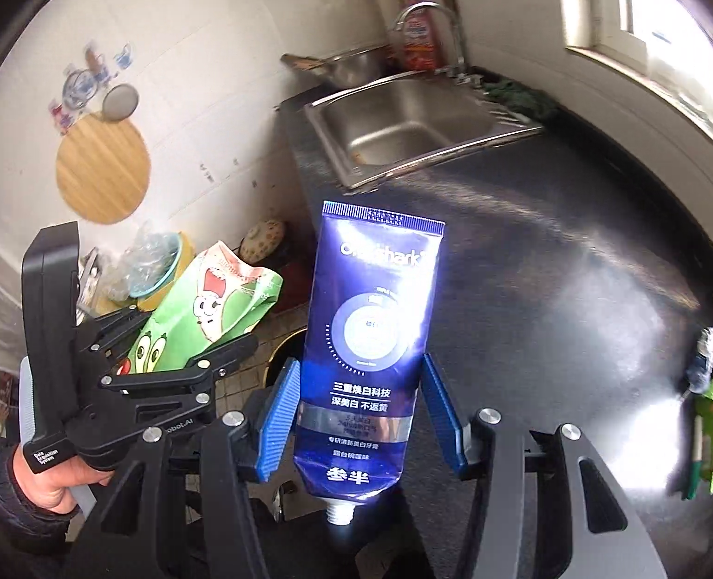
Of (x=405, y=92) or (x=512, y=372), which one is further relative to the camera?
(x=405, y=92)

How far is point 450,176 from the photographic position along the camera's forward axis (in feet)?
1.230

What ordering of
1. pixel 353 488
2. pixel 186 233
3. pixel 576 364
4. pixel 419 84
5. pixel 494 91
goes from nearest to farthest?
pixel 353 488, pixel 576 364, pixel 494 91, pixel 419 84, pixel 186 233

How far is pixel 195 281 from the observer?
0.552ft

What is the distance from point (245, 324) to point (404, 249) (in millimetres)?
112

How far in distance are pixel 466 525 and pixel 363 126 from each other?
2.964 feet

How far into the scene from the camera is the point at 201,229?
1.123m

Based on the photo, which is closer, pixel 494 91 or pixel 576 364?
pixel 576 364

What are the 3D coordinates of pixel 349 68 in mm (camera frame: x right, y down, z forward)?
(-24, -613, 613)

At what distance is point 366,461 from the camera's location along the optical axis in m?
0.107

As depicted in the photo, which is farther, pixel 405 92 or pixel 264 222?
pixel 264 222

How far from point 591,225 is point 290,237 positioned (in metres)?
1.046

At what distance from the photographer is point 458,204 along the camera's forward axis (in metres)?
0.343

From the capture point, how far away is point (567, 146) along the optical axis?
0.352m

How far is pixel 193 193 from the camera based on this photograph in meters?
0.981

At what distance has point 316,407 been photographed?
0.112m

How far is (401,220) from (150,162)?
1151 millimetres

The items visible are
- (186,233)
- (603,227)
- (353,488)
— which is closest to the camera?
(353,488)

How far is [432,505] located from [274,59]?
1121 millimetres

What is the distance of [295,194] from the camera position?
3.756 feet

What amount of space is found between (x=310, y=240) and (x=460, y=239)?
1018mm

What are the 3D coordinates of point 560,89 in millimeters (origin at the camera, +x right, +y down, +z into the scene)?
(386, -385, 333)

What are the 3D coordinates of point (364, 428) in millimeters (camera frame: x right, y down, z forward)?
(3, 59, 110)
